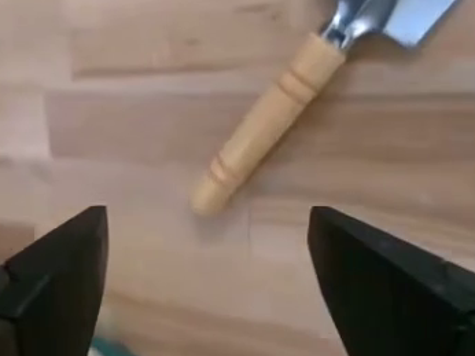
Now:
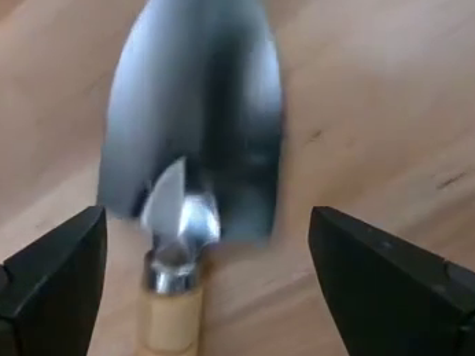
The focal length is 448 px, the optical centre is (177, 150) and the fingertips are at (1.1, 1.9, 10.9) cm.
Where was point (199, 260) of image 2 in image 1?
[354, 42]
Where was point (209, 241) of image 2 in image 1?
[370, 29]
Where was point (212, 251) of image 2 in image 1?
[367, 40]
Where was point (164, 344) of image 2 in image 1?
[303, 72]
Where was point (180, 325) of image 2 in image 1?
[322, 67]
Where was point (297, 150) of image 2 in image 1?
[468, 3]
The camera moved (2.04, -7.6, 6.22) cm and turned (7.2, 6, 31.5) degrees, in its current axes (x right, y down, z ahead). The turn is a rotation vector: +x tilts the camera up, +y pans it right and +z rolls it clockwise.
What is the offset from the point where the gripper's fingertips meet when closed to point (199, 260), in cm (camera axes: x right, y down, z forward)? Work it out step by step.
Match in image 1: (354, 42)
Lens distortion: small
Corrected for the turn = (354, 42) rotated by (-7.2, -6, -31.5) degrees = (237, 40)
Disparity in y = 40 - 260 = -220 px
Pixels from centre = 40 - 150 = -110 px
Depth = (focal length * move down - pixels from centre * move ahead) / disparity = (448 * (-7.6) - (-110) * 6.22) / (-220) = (-3404.8 - (-684.2)) / (-220) = -2720.6 / (-220) = 12.4 cm
Right of the camera = (x - centre x) * depth / focal length = (199 - 177) * 12.4 / 448 = 0.6 cm
Down from the camera = (y - centre y) * depth / focal length = (260 - 150) * 12.4 / 448 = 3.0 cm
From the fingertips = (right, down, depth) - fingertips = (0.6, 3.0, 12.4) - (1.1, 1.9, 10.9) = (-0.5, 1.1, 1.5) cm
Would the fingertips close on that exact spot? maybe
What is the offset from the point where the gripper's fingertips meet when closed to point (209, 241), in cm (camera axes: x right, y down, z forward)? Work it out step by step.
Match in image 1: (370, 29)
Lens distortion: small
Corrected for the turn = (370, 29) rotated by (-7.2, -6, -31.5) degrees = (243, 23)
Disparity in y = 23 - 241 = -218 px
Pixels from centre = 23 - 150 = -127 px
Depth = (focal length * move down - pixels from centre * move ahead) / disparity = (448 * (-7.6) - (-127) * 6.22) / (-218) = (-3404.8 - (-789.94)) / (-218) = -2614.86 / (-218) = 12.0 cm
Right of the camera = (x - centre x) * depth / focal length = (209 - 177) * 12.0 / 448 = 0.9 cm
Down from the camera = (y - centre y) * depth / focal length = (241 - 150) * 12.0 / 448 = 2.4 cm
From the fingertips = (right, down, depth) - fingertips = (0.9, 2.4, 12.0) - (1.1, 1.9, 10.9) = (-0.2, 0.5, 1.1) cm
Would the fingertips close on that exact spot? maybe
